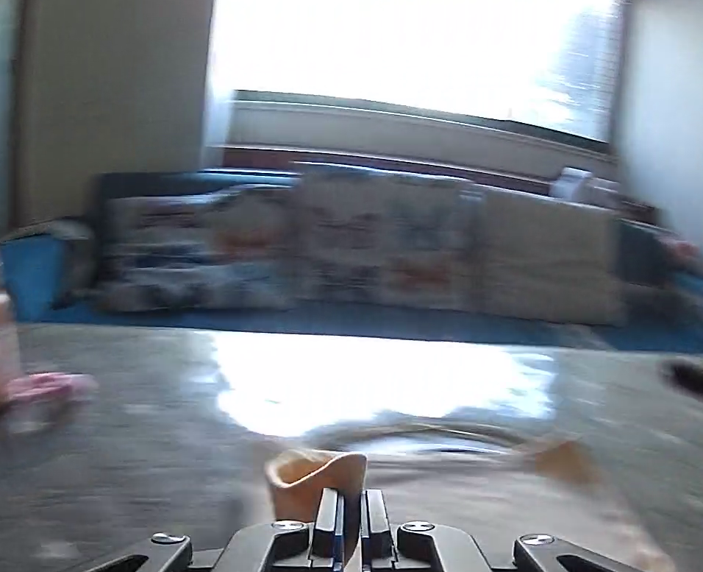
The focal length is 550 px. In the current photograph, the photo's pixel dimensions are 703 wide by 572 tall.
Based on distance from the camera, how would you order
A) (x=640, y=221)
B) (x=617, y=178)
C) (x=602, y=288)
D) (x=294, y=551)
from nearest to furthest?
1. (x=294, y=551)
2. (x=602, y=288)
3. (x=640, y=221)
4. (x=617, y=178)

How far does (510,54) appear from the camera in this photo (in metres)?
2.724

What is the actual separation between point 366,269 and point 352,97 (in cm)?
126.0

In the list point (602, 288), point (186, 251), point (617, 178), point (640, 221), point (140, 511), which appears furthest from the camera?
point (617, 178)

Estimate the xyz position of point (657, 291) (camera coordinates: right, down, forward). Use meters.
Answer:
(1.287, -0.015, 2.058)

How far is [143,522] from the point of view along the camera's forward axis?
1.023 ft

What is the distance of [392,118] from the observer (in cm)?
260.4

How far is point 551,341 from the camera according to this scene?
168.8cm

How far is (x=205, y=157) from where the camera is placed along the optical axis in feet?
6.482

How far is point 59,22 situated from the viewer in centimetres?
171.3

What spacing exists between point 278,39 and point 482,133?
1.136m

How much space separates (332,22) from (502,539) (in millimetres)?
2726

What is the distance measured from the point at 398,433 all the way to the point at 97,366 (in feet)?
1.015

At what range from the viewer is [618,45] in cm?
272.4

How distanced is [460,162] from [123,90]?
5.346 feet

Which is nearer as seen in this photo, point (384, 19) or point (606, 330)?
point (606, 330)

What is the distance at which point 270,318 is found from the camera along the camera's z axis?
1600 mm

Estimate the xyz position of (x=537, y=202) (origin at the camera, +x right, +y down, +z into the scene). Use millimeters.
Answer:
(690, -326, 1957)

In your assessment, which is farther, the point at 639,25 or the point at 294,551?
the point at 639,25

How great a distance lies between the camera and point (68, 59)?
176.7 cm

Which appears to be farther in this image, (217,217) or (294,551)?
(217,217)

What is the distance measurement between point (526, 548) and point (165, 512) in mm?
300

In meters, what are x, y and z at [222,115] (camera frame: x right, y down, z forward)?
(-0.540, -0.737, 2.206)
